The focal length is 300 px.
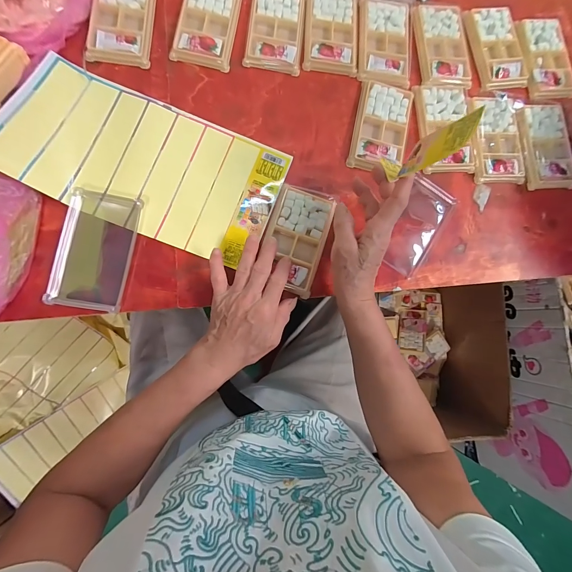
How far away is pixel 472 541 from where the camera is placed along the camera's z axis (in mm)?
240

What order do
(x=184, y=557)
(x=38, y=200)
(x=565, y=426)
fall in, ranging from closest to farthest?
(x=184, y=557)
(x=38, y=200)
(x=565, y=426)

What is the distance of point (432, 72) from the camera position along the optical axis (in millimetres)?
442

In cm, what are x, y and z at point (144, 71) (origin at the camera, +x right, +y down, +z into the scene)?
(-19.5, -29.7, 40.6)

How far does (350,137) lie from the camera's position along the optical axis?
42.7cm

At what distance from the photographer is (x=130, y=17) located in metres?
0.41

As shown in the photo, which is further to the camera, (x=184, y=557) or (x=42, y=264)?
(x=42, y=264)

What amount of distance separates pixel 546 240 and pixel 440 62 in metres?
0.31

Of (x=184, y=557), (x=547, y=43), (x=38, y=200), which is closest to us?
(x=184, y=557)

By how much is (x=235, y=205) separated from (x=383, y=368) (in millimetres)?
269

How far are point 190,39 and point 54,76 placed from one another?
181 millimetres

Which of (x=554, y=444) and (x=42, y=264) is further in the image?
(x=554, y=444)

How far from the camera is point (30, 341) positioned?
693 mm

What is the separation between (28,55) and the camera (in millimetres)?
373

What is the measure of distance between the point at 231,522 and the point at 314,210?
0.33 meters

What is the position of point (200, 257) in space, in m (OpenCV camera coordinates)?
(-0.110, -0.038, 0.390)

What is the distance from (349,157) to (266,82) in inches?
6.34

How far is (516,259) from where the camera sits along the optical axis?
0.44 m

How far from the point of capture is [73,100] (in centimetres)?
38.2

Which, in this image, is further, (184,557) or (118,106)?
(118,106)

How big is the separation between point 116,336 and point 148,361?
34.0cm

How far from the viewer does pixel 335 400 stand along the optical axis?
1.614ft

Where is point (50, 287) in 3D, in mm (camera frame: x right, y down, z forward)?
(-275, 1, 355)
